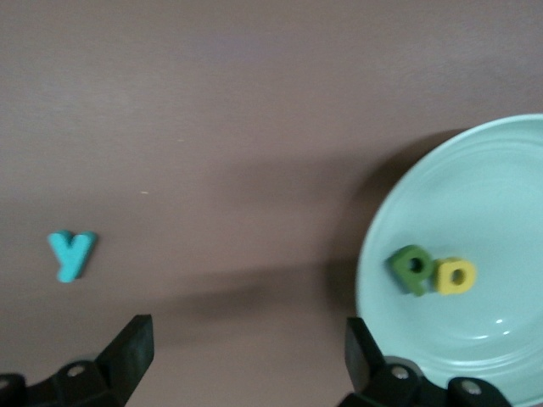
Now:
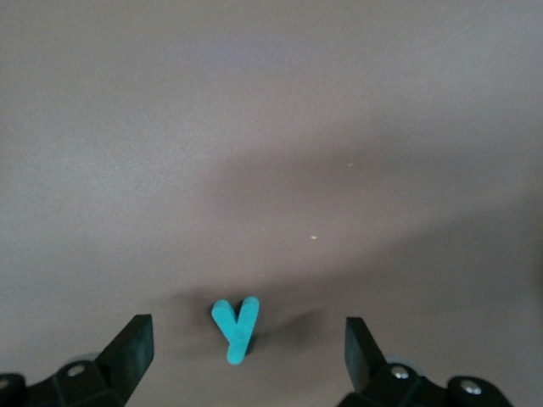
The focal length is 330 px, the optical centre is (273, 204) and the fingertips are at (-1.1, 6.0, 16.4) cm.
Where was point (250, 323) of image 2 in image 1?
[83, 252]
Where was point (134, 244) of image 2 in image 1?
out of view
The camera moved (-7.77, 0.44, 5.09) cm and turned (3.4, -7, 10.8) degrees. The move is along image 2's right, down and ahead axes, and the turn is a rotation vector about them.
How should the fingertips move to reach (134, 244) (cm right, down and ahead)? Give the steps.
In image 1: out of view, so can't triangulate
Depth ≈ 16.7 cm
Right of the camera = (x - centre x) * depth / focal length = (134 - 273) * 16.7 / 330 = -7.0 cm
Down from the camera = (y - centre y) * depth / focal length = (244 - 204) * 16.7 / 330 = 2.0 cm
Offset = (right, down, depth) - fingertips = (-7.0, 2.0, 16.7) - (-1.1, 6.0, 16.4) = (-5.9, -4.0, 0.3) cm
Between the fingers? no
